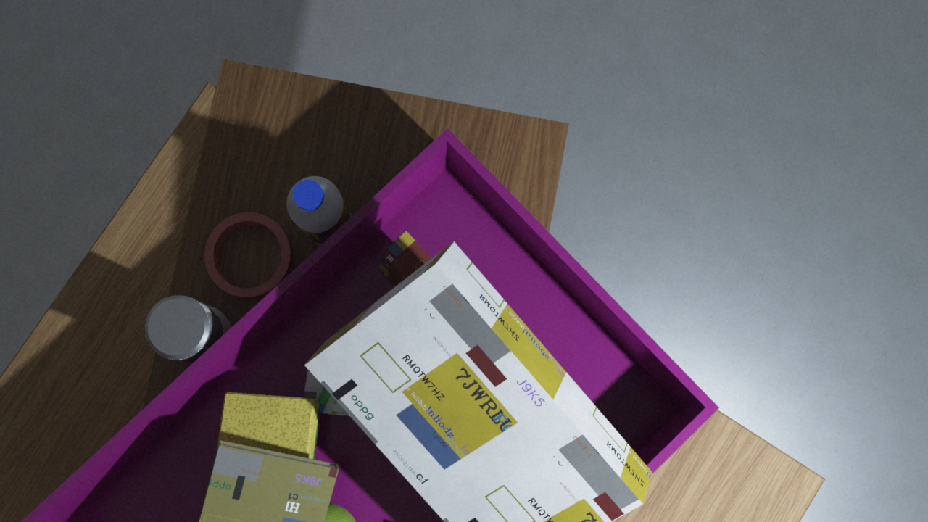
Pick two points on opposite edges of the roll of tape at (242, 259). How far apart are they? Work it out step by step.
Actual size ≈ 9.5 cm
Endpoints: (217, 285), (277, 225)
Size in the image = sqrt((277 - 217)^2 + (285 - 225)^2) = 85 px
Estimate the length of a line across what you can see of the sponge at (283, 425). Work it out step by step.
Actual size ≈ 10.2 cm
Endpoints: (221, 420), (317, 429)
Size in the image = sqrt((317 - 221)^2 + (429 - 420)^2) = 96 px
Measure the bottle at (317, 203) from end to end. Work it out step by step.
Actual size ≈ 5.6 cm
Endpoints: (296, 224), (336, 187)
Size in the image = sqrt((336 - 296)^2 + (224 - 187)^2) = 54 px
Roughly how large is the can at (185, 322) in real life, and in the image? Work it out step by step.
Actual size ≈ 6.8 cm
Endpoints: (155, 351), (205, 304)
Size in the image = sqrt((205 - 155)^2 + (351 - 304)^2) = 69 px
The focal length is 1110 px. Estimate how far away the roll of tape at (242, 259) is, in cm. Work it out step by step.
Depth = focal length * actual size / size in the image = 1110 * 9.5 / 85 = 124.1 cm
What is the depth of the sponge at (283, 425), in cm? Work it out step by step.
Depth = focal length * actual size / size in the image = 1110 * 10.2 / 96 = 117.9 cm
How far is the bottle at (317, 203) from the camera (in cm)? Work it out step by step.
Depth = focal length * actual size / size in the image = 1110 * 5.6 / 54 = 115.1 cm
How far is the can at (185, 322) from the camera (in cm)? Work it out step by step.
Depth = focal length * actual size / size in the image = 1110 * 6.8 / 69 = 109.4 cm
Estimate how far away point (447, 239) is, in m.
1.267
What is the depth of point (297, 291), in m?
1.192
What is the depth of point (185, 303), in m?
1.137
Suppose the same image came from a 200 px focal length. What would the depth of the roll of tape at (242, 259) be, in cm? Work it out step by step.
Depth = focal length * actual size / size in the image = 200 * 9.5 / 85 = 22.4 cm
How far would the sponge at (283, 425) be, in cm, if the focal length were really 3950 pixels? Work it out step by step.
Depth = focal length * actual size / size in the image = 3950 * 10.2 / 96 = 419.7 cm
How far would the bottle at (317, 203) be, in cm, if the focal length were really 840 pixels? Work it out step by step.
Depth = focal length * actual size / size in the image = 840 * 5.6 / 54 = 87.1 cm
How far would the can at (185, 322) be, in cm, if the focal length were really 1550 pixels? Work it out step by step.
Depth = focal length * actual size / size in the image = 1550 * 6.8 / 69 = 152.8 cm
